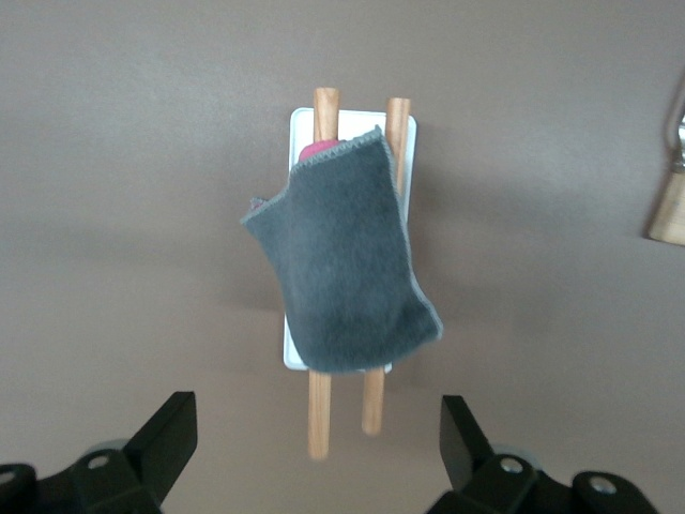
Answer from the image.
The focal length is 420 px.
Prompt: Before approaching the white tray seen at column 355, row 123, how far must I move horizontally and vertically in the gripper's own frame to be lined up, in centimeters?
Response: Go 1.8 cm to the right and 16.1 cm up.

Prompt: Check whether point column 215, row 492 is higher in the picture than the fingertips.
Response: No.

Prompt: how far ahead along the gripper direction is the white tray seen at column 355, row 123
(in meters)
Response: 0.198 m ahead.

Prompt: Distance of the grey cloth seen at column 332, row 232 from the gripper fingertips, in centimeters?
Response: It's 11.3 cm.

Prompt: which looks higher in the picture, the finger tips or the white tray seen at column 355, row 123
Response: The white tray seen at column 355, row 123 is higher in the picture.

